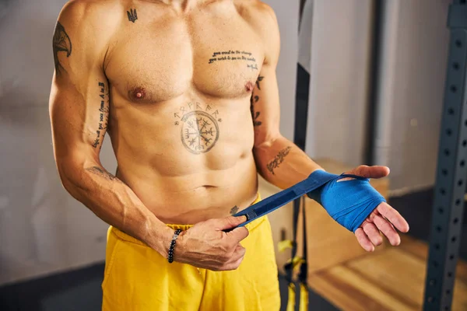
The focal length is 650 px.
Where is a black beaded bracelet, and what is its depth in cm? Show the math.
Position in the image: (173, 246)
Opposite edges: (169, 263), (177, 228)
Size in the image = √((177 − 169)² + (263 − 228)²) = 36 px
Physical size ≈ 6.5 cm
Depth = focal length × physical size / size in the image = 650 × 6.5 / 36 = 117.4 cm
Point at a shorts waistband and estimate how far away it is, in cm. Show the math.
Position in the image: (184, 227)
Opposite edges: (107, 236), (266, 216)
Size in the image = √((266 − 107)² + (236 − 216)²) = 160 px
Physical size ≈ 32.5 cm
Depth = focal length × physical size / size in the image = 650 × 32.5 / 160 = 132.0 cm
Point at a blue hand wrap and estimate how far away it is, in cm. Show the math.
Position in the image: (346, 198)
Opposite edges: (309, 177), (373, 209)
Size in the image = √((373 − 309)² + (209 − 177)²) = 72 px
Physical size ≈ 13.4 cm
Depth = focal length × physical size / size in the image = 650 × 13.4 / 72 = 121.0 cm
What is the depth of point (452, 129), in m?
1.559
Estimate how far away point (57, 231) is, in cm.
139.2
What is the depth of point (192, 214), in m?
1.312
